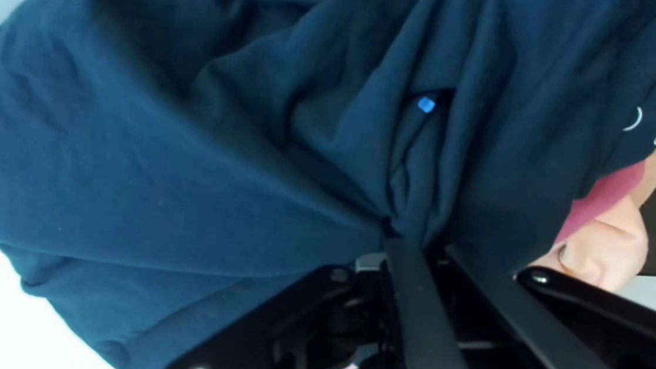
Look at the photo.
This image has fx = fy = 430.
The camera sees the spot at (506, 91) at a depth of 150 mm.
The image puts the spot at (645, 333) at a depth of 98 mm.
In this image, the depth of the spot at (416, 223) is roughly 144 mm.
The actual distance between the spot at (379, 139) and the spot at (444, 239) is close to 41 mm.
In camera coordinates, the spot at (444, 239) has a depth of 147 mm.
The spot at (379, 139) appears at a camera distance of 148 mm.
